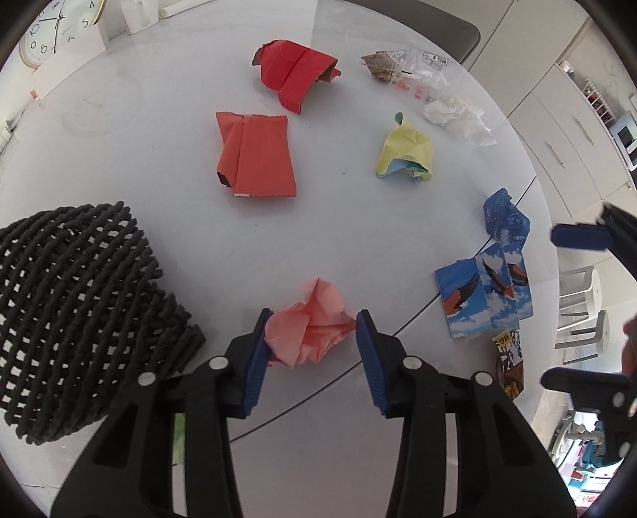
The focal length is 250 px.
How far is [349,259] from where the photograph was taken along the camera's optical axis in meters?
0.145

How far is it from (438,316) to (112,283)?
7.22 inches

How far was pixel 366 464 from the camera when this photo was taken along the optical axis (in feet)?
0.359

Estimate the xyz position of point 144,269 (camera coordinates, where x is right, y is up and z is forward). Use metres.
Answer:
(-0.085, -0.005, 0.102)

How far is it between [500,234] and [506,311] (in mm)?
91

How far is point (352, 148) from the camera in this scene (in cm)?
17.0

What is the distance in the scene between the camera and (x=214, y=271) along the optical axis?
0.132 m

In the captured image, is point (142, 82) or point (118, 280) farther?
point (142, 82)

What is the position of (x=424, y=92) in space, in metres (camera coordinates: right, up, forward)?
(0.122, 0.183, 0.203)

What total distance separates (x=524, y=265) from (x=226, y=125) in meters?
0.212

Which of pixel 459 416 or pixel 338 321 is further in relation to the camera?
pixel 338 321

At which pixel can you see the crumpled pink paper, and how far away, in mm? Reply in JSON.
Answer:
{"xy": [313, 337], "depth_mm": 112}

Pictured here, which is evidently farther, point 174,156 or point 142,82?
point 142,82

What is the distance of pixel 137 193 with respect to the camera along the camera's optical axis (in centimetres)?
13.7

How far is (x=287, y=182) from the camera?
5.53 inches

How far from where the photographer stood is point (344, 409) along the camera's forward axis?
0.392ft

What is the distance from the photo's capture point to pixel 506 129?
239 millimetres

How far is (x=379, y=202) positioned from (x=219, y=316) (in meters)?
0.124

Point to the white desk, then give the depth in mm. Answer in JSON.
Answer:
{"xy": [167, 167], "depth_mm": 146}
